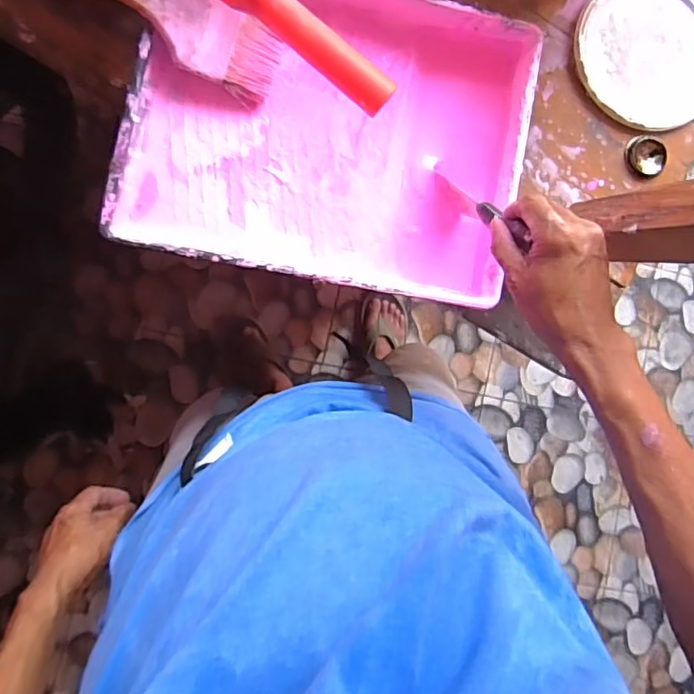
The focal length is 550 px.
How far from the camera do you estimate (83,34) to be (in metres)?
0.521

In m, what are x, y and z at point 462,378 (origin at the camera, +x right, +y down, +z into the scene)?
(0.289, 0.061, 1.371)

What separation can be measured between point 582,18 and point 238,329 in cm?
97.6

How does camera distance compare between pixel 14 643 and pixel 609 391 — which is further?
pixel 14 643

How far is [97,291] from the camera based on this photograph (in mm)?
1292

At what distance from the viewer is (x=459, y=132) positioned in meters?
0.532

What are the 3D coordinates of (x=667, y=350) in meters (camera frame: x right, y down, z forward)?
(0.848, 0.000, 1.407)

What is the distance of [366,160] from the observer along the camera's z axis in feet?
1.692

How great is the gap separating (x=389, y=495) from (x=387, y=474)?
13 mm

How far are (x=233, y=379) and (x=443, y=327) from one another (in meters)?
0.518

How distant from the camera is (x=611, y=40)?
545mm

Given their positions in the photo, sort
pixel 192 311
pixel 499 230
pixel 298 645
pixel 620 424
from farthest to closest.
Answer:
pixel 192 311 > pixel 499 230 > pixel 620 424 > pixel 298 645

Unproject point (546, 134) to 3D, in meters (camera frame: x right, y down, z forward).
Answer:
(0.227, -0.241, 0.565)

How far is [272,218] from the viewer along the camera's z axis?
1.685 ft

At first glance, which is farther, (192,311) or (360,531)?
(192,311)

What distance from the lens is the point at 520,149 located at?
1.590 ft

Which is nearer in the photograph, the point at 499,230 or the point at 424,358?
the point at 499,230

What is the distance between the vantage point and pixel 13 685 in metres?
0.457

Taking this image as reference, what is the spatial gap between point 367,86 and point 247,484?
258 millimetres

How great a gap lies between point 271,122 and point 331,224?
11.3 centimetres

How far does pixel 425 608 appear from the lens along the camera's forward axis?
27.7 cm

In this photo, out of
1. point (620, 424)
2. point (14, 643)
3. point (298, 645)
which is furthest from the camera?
point (14, 643)

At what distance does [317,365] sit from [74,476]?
57.8cm
